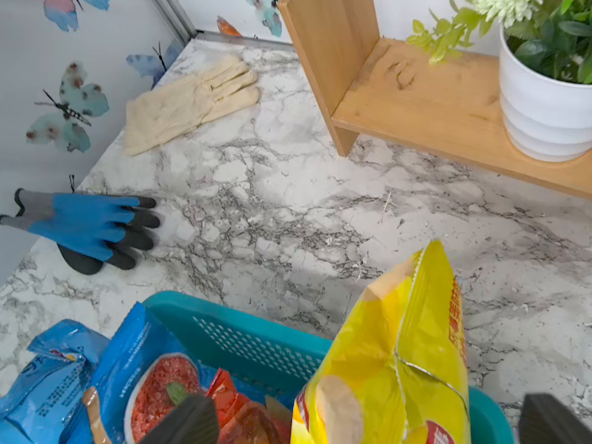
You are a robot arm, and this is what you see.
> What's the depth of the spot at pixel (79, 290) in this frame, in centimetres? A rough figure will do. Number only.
58
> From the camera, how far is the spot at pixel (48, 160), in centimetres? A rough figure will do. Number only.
71
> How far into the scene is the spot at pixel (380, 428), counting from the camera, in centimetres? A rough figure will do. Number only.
15
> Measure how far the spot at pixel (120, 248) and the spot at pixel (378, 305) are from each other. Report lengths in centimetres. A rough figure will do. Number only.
46
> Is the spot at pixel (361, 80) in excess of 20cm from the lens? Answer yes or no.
Yes.
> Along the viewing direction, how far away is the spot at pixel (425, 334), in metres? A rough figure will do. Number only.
0.19
